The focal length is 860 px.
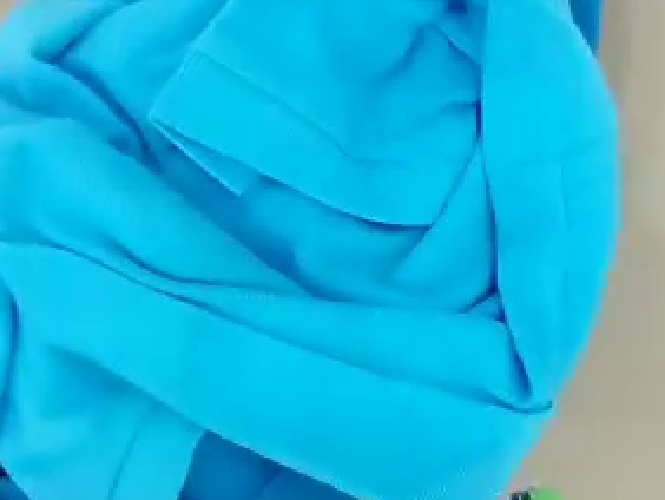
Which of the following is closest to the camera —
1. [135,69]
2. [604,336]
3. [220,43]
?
[220,43]

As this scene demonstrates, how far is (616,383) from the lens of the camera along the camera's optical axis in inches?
13.14

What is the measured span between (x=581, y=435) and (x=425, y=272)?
0.128 meters

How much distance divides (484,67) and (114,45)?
113 millimetres

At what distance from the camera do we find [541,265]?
25.6 centimetres

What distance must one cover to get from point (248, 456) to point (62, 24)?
0.501 feet

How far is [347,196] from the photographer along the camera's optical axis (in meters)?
0.245

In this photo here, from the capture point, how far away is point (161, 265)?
0.245 metres

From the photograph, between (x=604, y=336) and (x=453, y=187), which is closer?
(x=453, y=187)

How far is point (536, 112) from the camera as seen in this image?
0.804 feet

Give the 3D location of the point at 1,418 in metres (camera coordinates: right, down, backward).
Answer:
(-0.117, 0.059, -0.282)

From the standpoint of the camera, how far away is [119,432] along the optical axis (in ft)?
0.879

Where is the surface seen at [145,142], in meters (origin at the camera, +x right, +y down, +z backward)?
(-0.058, -0.033, -0.257)

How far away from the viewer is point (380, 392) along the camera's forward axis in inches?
9.70

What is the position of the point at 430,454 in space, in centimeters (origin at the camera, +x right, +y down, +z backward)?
(2.9, 6.0, -24.7)

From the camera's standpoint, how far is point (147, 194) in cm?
24.5

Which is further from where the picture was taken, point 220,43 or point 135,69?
point 135,69

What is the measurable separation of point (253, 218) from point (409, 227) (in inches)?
1.83

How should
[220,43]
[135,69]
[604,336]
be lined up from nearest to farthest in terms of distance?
[220,43] → [135,69] → [604,336]

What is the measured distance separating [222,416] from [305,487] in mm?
48

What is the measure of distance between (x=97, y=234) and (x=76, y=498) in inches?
3.91

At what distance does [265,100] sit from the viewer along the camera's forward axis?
238mm
